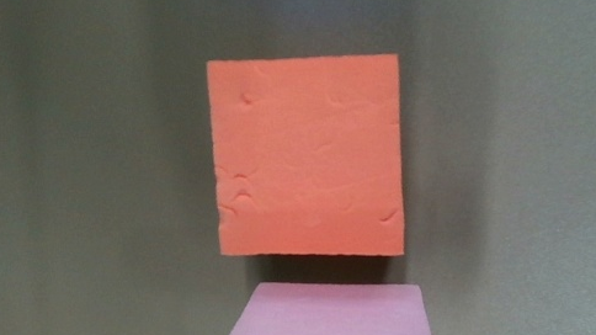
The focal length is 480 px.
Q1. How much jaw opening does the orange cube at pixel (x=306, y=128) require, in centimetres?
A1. Roughly 6.2cm.

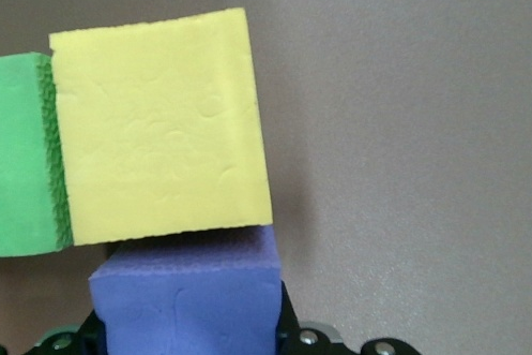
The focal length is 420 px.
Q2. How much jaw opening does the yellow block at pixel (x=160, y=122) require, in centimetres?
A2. Roughly 5.9cm.

